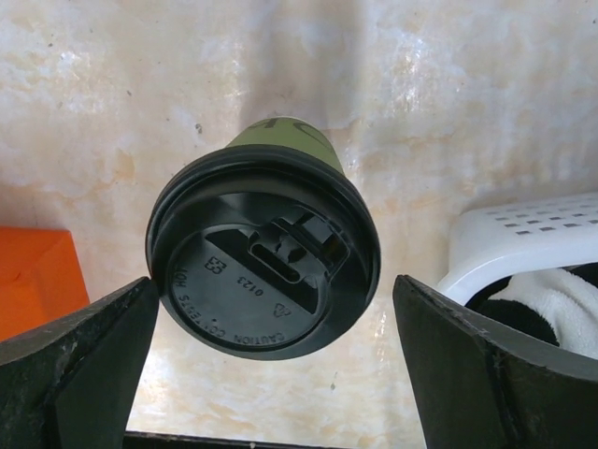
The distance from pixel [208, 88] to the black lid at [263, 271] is 14.2 centimeters.
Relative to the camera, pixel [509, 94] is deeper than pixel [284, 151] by 9.1 centimeters.
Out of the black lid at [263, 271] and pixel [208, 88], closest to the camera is the black lid at [263, 271].
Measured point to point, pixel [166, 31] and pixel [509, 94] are 19.0 centimeters apart.
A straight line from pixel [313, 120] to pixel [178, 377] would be 25.3 centimeters long.
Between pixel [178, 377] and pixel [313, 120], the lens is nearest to pixel [313, 120].
